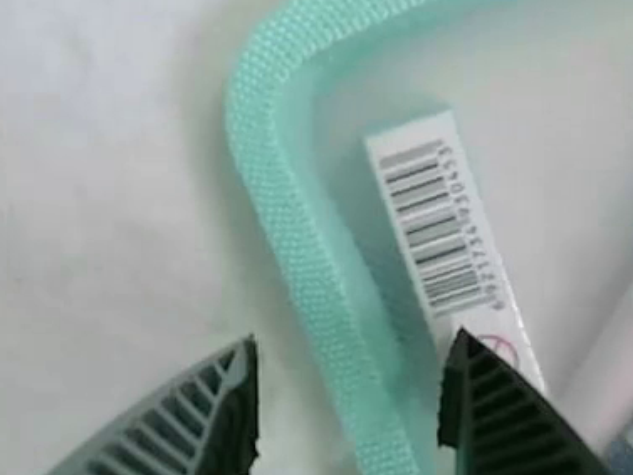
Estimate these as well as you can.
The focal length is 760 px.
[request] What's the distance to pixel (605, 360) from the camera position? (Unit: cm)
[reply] Roughly 15.3 cm
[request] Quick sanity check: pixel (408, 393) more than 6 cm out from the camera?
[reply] Yes
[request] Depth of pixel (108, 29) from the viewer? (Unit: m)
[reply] Roughly 0.138 m
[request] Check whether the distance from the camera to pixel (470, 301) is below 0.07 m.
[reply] No
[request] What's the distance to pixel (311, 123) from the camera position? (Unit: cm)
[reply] Roughly 14.4 cm
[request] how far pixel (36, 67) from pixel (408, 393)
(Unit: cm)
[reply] Roughly 9.5 cm
